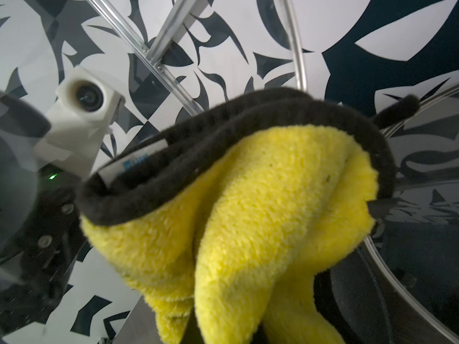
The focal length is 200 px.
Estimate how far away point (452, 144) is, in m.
0.304
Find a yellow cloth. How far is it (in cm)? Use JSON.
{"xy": [232, 248], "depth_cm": 6.0}
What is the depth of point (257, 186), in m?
0.061
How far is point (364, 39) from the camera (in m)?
0.330
